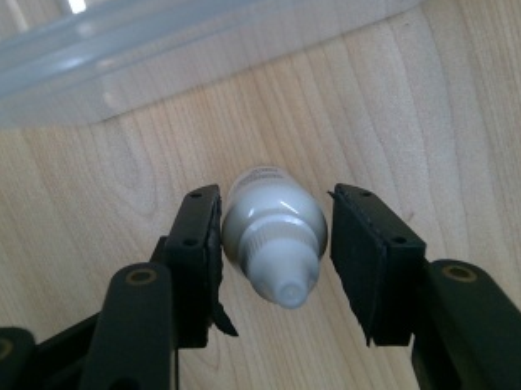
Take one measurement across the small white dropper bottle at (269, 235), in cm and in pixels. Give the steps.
Real size ~ 2.5 cm
Edges: (224, 224), (325, 249)
Size in the image = sqrt((325 - 224)**2 + (249 - 224)**2) = 104 px
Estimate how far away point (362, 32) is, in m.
0.139
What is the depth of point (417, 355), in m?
0.068
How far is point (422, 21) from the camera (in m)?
0.139
